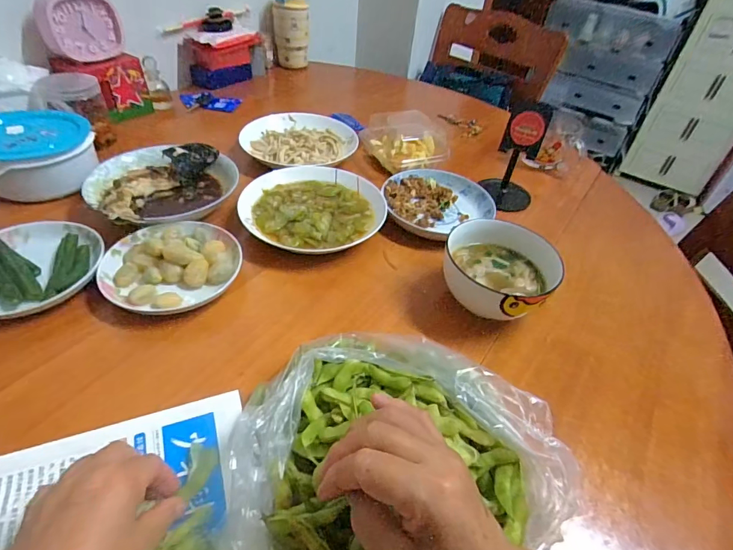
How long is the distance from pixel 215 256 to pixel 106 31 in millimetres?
559

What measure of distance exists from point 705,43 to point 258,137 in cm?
246.7

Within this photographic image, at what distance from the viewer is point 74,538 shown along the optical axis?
233mm

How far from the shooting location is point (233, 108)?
91.5 cm

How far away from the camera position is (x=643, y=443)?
40.7 centimetres

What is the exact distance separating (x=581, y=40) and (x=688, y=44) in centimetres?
51.8

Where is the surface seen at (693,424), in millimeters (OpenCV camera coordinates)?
(340, 155, 418)

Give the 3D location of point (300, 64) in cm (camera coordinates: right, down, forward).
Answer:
(-18.1, -57.6, 112.8)

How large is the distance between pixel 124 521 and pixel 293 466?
0.12 metres

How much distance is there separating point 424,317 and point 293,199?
0.892 feet

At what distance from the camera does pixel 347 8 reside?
1.44m

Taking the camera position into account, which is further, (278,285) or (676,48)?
(676,48)

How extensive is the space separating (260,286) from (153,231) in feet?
0.53

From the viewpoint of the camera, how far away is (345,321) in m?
0.50

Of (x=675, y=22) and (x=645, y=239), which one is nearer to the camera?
(x=645, y=239)

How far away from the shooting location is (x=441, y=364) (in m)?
0.38

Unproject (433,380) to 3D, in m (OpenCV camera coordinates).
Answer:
(0.061, 0.096, 0.372)

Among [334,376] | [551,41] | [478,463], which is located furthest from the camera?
[551,41]

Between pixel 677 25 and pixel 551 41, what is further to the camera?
pixel 677 25

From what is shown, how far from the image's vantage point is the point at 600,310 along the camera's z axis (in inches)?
21.35

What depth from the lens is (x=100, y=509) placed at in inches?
9.77

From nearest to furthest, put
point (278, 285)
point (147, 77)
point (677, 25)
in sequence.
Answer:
point (278, 285)
point (147, 77)
point (677, 25)

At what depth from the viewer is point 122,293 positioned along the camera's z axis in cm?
46.8
